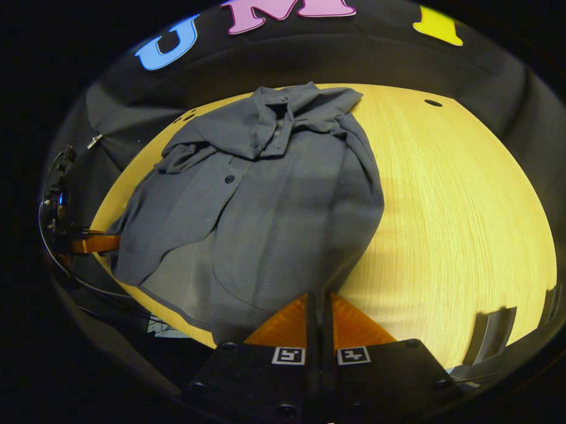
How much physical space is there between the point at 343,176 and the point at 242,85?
620mm

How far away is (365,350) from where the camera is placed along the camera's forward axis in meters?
0.056

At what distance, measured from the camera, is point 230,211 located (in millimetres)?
233

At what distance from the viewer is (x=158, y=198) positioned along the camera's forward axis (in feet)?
1.000

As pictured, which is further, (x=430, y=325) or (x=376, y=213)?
(x=376, y=213)

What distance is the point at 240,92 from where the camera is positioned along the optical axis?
57.0cm

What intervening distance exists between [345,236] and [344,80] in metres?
0.603

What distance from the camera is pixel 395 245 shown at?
0.156 meters

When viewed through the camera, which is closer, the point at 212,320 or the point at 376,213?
the point at 212,320

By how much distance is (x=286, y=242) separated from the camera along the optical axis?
0.187 meters

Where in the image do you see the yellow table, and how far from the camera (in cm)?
(455, 206), 15.7 cm

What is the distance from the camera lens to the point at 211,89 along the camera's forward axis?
55.4 centimetres

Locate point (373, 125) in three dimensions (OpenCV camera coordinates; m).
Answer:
(0.162, -0.187, 0.290)

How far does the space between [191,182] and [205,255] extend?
16.8 cm

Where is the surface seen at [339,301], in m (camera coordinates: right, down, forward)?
(0.040, 0.076, 0.121)

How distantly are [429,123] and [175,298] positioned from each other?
1.796 ft

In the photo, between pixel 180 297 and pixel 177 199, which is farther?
pixel 177 199

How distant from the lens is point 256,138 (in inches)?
11.35
